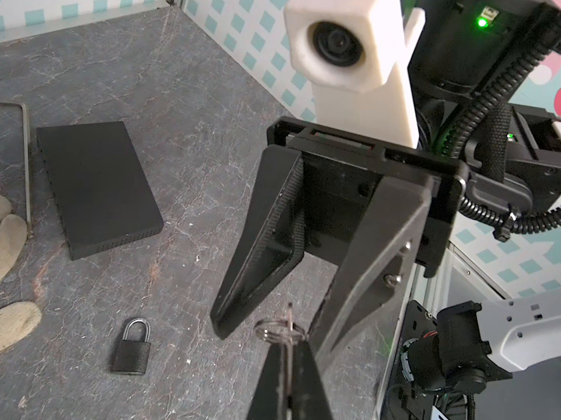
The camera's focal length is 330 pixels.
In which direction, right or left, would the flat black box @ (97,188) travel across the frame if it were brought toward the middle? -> right
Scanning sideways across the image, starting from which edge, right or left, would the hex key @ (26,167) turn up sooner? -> left
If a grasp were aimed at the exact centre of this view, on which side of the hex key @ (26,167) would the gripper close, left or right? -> right
